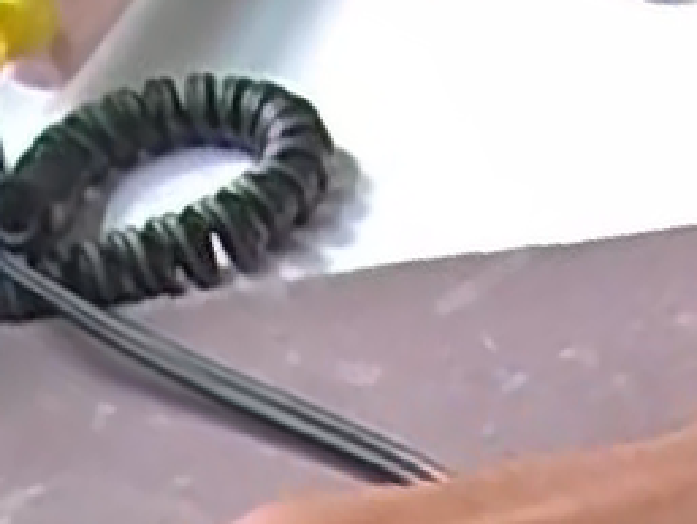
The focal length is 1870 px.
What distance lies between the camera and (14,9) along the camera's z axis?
390 millimetres

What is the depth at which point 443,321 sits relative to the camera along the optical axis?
33.0cm

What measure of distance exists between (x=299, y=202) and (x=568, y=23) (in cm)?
12.1

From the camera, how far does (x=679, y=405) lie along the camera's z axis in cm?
30.7

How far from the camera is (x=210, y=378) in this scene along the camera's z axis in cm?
32.1

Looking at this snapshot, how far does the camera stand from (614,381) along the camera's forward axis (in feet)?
1.022

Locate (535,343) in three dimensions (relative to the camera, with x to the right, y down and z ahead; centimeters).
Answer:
(3.2, 1.4, 32.1)

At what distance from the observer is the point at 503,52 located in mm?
484

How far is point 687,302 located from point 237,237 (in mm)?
88

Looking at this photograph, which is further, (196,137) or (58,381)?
(196,137)

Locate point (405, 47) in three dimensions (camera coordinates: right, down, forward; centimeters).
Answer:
(1.5, -5.8, 50.3)

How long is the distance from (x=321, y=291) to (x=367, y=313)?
11 millimetres

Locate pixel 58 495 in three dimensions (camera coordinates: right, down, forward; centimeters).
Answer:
(-4.7, 3.8, 31.4)

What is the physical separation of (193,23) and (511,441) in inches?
8.68

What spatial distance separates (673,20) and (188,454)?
7.10 inches

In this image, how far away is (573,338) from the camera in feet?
1.049

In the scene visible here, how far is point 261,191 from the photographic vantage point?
359 millimetres

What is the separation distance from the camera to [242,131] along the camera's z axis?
0.388m

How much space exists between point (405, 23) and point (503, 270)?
0.171 metres
